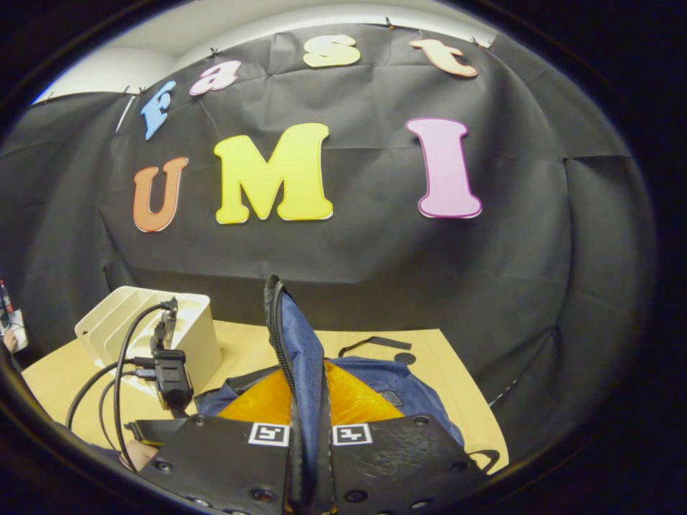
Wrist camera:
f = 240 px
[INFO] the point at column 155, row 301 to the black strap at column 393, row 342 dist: 62.8 cm.
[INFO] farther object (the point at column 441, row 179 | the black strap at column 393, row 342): The black strap at column 393, row 342.
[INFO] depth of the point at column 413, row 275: 58.0 cm.
